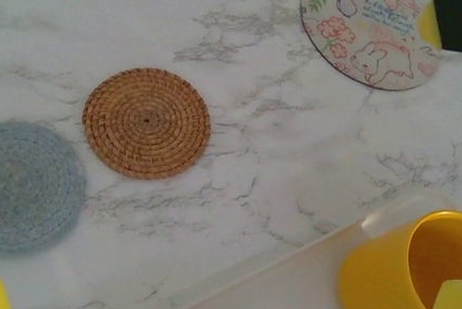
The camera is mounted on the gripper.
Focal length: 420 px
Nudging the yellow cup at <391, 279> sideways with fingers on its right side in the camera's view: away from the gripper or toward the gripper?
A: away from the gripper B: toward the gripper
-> B
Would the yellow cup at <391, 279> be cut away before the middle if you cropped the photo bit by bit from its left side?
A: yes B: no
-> B
